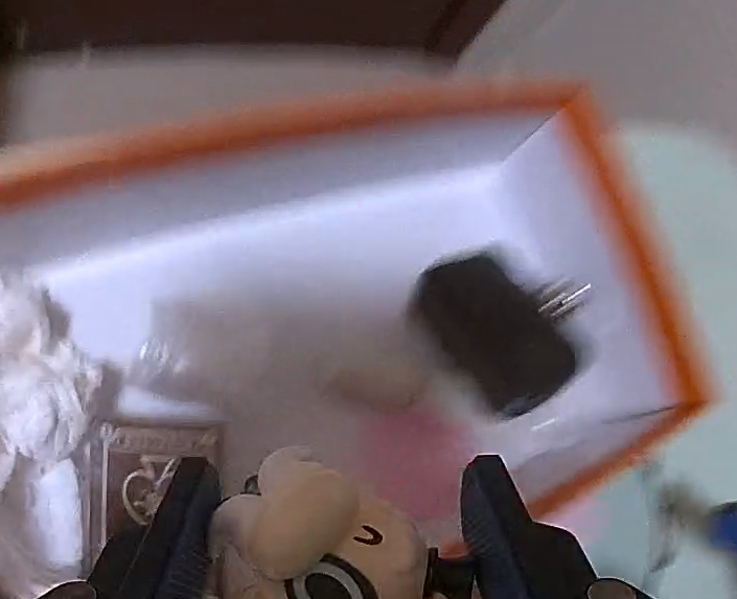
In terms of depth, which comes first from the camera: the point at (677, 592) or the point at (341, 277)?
The point at (341, 277).

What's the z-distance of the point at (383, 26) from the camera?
Roughly 965 millimeters.

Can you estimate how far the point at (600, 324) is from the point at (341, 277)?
Roughly 104 millimeters.

